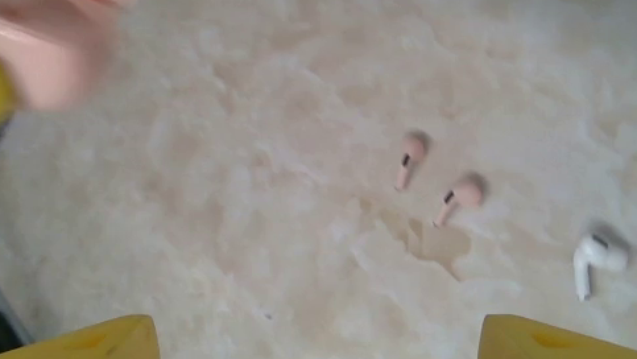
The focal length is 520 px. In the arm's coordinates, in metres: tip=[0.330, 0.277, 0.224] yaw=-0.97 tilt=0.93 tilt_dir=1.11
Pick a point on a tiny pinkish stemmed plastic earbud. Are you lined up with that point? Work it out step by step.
Tiny pinkish stemmed plastic earbud: at (413, 141)
Where the gripper would land if it went straight down: (542, 324)
Offset right in the image ≈ -0.060 m
Offset up in the image ≈ 0.107 m
Image right, in the arm's axes = (cos(yaw), sin(yaw)) = (cos(-0.97), sin(-0.97)) = (0.565, -0.825)
Image up, in the arm's axes = (-sin(yaw), cos(yaw)) = (0.825, 0.565)
Move = offset right · image right + offset up · image up = -0.060 · (0.565, -0.825) + 0.107 · (0.825, 0.565) = (0.054, 0.110) m
Goal = tip + move = (0.330, 0.277) + (0.054, 0.110) = (0.384, 0.387) m
Length of the move = √(0.054² + 0.110²) = 0.123 m
Lined up (within 0.02 m)? 0.123 ≥ 0.02, so no
